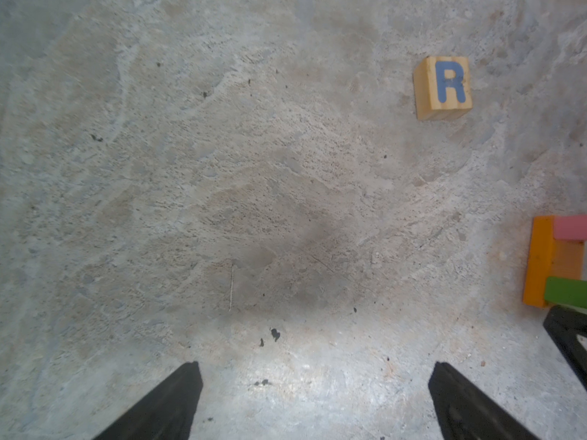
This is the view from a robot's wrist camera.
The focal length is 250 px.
Estimate how much forward motion is left before the fingertips draw level with the orange block located at column 556, row 257.
=> about 0.075 m
Horizontal and vertical move so the jaws point at the tan cube located at column 441, row 74?
=> 0.078 m to the right, 0.102 m up
Right or left: which way to slide the gripper toward the orange block located at column 556, row 257?
=> right
How far to go forward till I'm level with the tan cube located at column 441, row 74?
=> about 0.111 m
